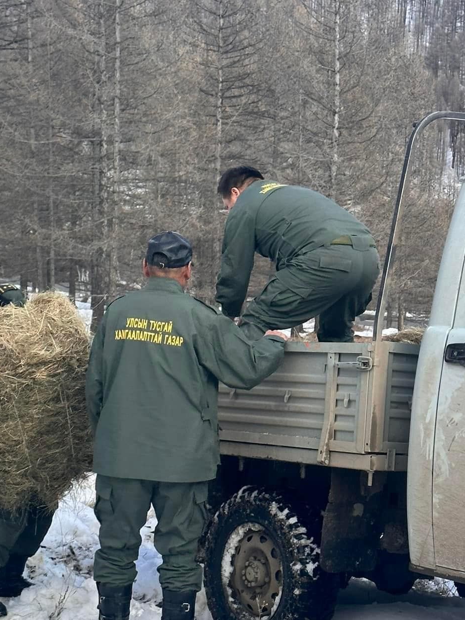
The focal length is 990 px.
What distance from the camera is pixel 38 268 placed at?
34.9 meters

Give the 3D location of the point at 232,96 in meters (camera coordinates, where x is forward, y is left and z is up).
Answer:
(30.48, 0.01, 6.44)

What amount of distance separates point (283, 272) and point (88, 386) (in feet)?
3.92

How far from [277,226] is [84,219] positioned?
82.6 feet

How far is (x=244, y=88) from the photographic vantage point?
31.3 meters

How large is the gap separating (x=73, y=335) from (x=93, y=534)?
2.17m

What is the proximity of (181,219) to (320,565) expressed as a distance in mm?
24216

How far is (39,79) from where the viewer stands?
32.8 metres

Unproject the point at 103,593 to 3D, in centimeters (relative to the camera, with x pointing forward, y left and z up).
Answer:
(478, 64, -141)

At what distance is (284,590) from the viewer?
4749 millimetres

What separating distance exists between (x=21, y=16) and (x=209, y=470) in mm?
32280

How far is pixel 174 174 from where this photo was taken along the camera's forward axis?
94.2 ft

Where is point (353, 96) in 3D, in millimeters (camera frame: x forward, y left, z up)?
(29971, -3581, 6303)

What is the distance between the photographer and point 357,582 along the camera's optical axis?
6.29 meters

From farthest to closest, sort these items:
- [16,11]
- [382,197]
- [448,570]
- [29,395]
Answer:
[16,11]
[382,197]
[29,395]
[448,570]

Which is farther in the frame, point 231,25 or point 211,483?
point 231,25

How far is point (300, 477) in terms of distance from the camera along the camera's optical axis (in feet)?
16.6

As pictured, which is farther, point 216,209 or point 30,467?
point 216,209

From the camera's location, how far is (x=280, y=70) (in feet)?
119

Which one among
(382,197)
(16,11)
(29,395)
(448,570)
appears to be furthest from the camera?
(16,11)

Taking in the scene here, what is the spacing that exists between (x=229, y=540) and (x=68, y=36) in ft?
77.8

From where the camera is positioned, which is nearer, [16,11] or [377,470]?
[377,470]

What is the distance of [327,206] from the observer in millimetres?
5484
